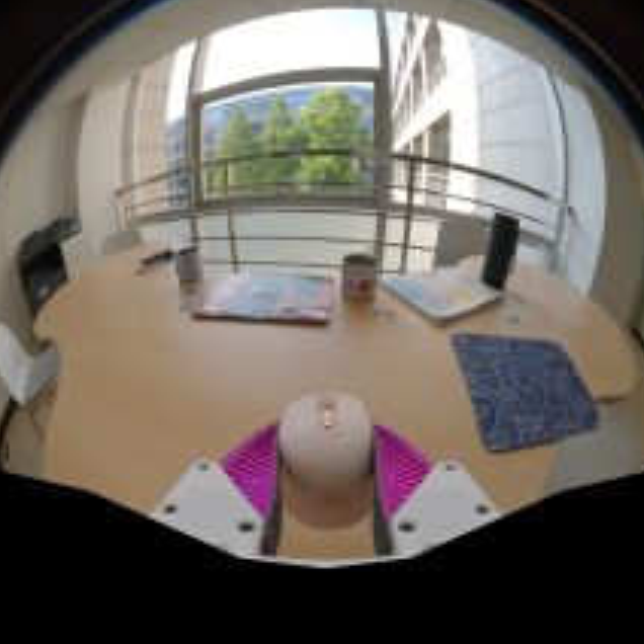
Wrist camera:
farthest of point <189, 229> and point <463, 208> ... Point <189, 229>
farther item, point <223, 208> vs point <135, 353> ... Point <223, 208>
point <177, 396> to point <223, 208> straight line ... 1.97 meters
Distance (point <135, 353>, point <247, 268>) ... 1.80 meters
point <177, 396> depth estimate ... 0.33 meters
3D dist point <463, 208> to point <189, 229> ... 2.25 meters
